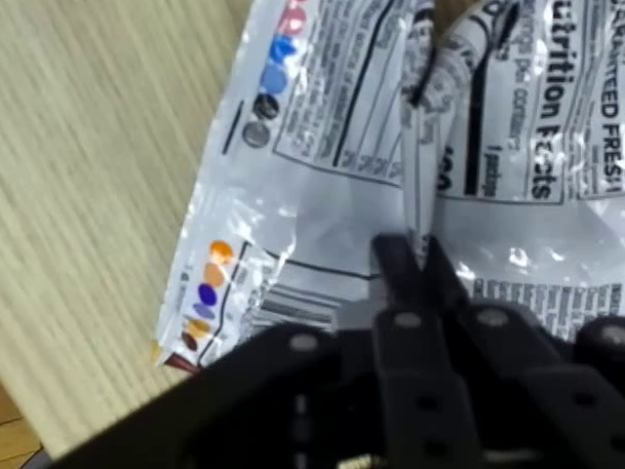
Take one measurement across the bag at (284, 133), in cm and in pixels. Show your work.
True size ≈ 4.3 cm
Endpoints: (217, 114), (402, 167)
Apparent size = √((402 - 217)² + (167 - 114)²) = 192 px
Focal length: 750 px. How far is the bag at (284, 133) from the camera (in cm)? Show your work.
Distance from the camera = focal length × true size / apparent size = 750 × 4.3 / 192 = 16.8 cm
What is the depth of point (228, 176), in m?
0.172
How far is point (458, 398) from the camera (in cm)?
10.0
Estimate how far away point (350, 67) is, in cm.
16.0
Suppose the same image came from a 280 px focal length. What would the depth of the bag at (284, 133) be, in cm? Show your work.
Distance from the camera = focal length × true size / apparent size = 280 × 4.3 / 192 = 6.3 cm
